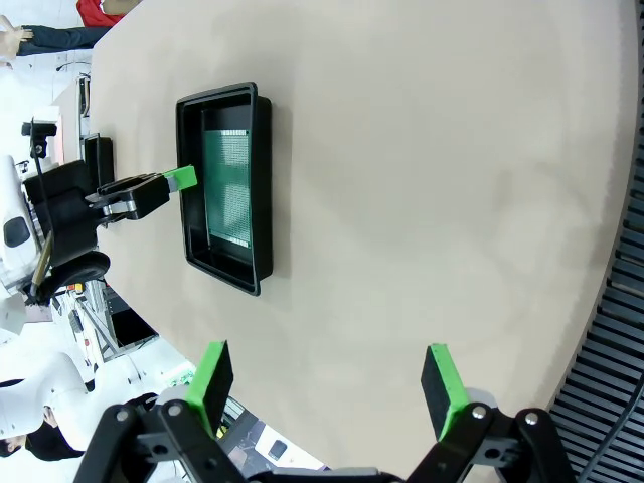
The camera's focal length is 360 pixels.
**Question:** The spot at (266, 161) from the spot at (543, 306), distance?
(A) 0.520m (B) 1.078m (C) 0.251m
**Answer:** C

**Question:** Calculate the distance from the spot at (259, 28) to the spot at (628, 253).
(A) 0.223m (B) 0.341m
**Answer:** B

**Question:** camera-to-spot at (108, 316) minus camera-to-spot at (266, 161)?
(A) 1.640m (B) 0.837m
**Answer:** A

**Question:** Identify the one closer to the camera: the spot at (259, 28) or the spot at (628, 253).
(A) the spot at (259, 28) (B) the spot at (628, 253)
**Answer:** B

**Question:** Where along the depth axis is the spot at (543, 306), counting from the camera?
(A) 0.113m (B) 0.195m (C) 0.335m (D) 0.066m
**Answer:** B

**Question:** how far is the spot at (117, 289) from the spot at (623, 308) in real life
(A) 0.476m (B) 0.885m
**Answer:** B

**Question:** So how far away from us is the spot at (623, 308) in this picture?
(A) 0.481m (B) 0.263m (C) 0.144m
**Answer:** C

